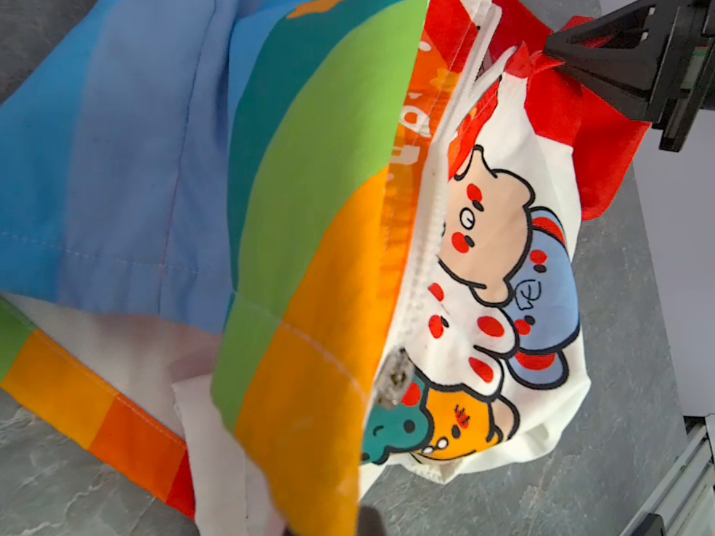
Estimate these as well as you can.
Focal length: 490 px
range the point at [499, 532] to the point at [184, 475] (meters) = 0.244
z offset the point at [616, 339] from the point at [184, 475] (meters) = 0.333
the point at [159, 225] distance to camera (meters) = 0.165
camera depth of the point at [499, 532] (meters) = 0.348
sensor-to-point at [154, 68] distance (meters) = 0.167
